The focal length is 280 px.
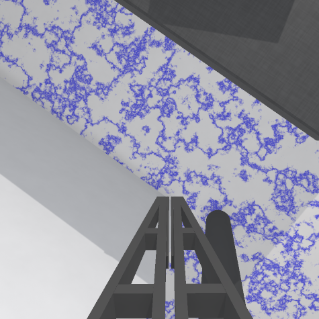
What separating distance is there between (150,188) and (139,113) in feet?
0.926

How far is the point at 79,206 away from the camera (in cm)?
64.7

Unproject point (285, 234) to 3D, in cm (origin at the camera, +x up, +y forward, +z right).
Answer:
(-27.1, 100.6, 45.7)

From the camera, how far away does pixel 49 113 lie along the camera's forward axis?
1.109m

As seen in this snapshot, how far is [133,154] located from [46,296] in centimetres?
71.8

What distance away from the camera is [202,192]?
41.17 inches

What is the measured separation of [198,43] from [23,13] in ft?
3.679

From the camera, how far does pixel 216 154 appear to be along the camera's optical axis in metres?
1.021

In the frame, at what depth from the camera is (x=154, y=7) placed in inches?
9.22

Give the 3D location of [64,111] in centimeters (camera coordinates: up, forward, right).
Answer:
(18.3, 111.2, -36.2)

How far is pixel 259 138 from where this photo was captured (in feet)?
3.235

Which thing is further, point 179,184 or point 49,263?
point 179,184

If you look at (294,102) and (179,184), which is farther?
(179,184)

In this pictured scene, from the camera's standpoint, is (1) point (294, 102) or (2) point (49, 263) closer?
(1) point (294, 102)

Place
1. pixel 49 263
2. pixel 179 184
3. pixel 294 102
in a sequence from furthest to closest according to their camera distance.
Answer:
1. pixel 179 184
2. pixel 49 263
3. pixel 294 102

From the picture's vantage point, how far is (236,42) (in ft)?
0.737

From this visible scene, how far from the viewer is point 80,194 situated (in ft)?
2.289

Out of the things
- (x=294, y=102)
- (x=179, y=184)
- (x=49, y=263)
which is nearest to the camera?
(x=294, y=102)

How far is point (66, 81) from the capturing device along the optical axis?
109.7 centimetres

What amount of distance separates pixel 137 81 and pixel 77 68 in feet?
0.771

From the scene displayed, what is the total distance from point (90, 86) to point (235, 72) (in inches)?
36.79

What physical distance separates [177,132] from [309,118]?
32.38 inches

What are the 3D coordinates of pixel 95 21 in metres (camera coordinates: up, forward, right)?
(0.503, 1.051, -0.232)
